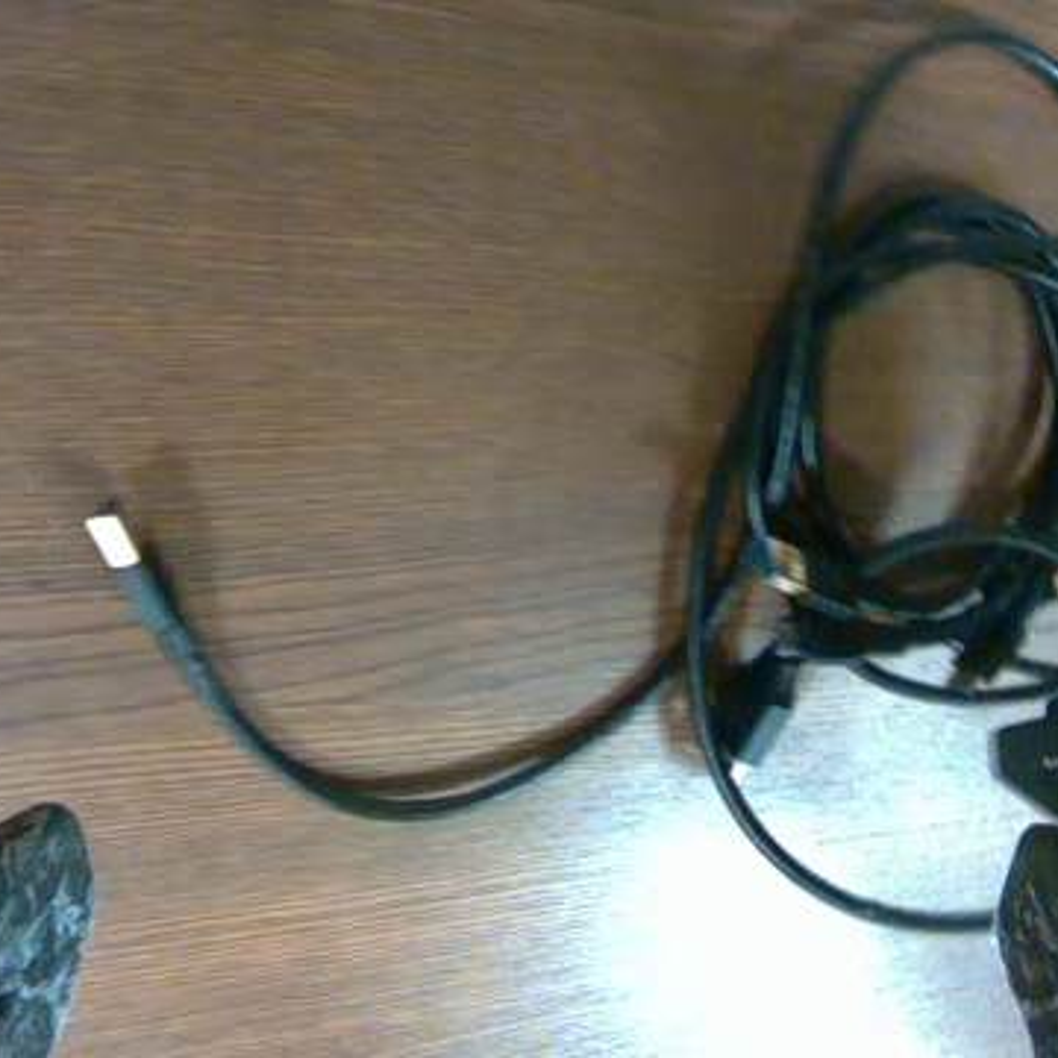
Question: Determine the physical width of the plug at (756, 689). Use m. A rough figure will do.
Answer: 0.02 meters

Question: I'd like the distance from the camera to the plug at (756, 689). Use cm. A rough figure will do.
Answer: 28 centimeters

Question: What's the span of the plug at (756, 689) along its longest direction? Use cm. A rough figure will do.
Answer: 4 centimeters

